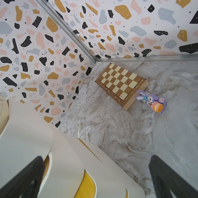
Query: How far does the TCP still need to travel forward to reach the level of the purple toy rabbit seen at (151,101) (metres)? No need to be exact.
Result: 0.23 metres
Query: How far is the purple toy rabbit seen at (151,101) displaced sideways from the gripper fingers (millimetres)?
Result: 158 millimetres to the right
